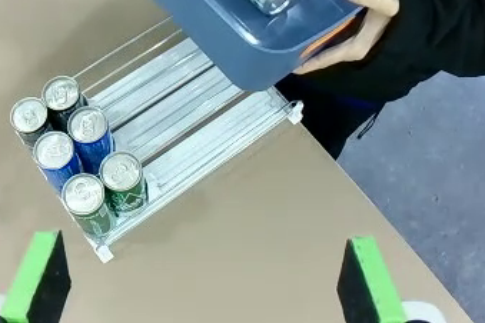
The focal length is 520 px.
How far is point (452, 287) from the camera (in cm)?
156.7
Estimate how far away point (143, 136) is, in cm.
78.9
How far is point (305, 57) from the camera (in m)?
0.531
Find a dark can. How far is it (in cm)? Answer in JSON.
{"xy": [120, 170], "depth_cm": 61.9}
